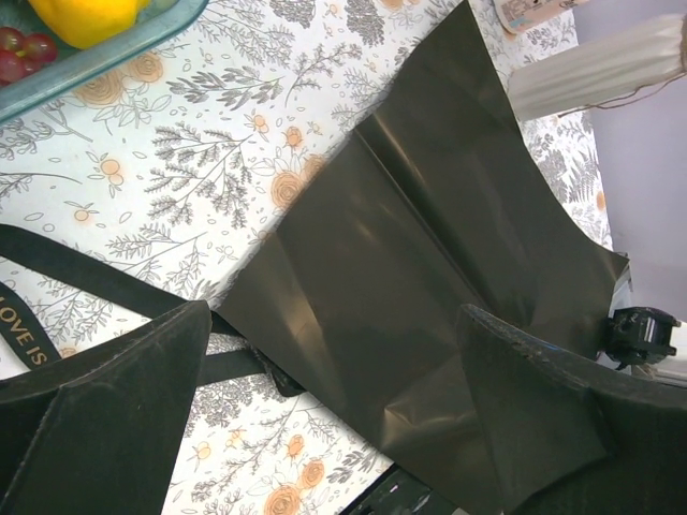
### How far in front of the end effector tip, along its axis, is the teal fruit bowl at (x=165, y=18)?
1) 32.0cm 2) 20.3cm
2) 20.3cm

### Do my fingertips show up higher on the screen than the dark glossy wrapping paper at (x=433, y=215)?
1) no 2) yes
1) no

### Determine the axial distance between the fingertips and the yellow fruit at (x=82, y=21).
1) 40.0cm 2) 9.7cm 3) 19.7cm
3) 19.7cm

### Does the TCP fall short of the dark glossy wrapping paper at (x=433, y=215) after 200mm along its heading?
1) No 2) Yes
2) Yes

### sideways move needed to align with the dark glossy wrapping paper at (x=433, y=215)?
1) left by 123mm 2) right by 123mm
2) right by 123mm

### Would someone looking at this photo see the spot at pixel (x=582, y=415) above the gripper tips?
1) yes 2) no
2) no

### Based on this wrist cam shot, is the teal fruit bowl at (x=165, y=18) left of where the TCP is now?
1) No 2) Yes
2) Yes

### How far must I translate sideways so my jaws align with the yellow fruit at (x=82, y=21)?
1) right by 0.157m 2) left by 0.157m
2) left by 0.157m

